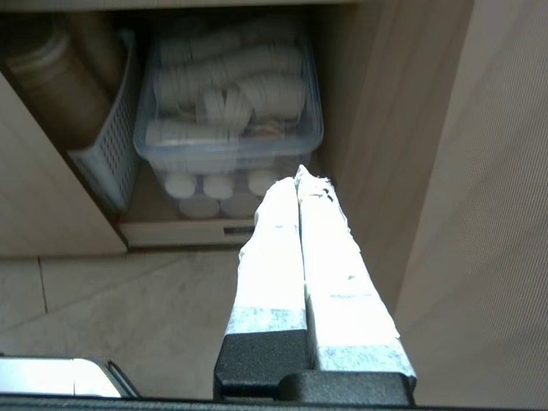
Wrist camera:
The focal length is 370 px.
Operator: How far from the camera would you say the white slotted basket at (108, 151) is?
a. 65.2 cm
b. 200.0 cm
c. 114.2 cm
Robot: a.
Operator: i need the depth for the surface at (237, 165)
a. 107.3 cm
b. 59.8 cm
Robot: b.
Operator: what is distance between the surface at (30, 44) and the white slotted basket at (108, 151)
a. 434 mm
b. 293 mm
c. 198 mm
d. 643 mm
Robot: c.
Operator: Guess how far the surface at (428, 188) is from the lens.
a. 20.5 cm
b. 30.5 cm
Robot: b.
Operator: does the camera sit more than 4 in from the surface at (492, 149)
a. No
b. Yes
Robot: b.
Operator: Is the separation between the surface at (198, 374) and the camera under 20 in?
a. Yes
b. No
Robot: b.
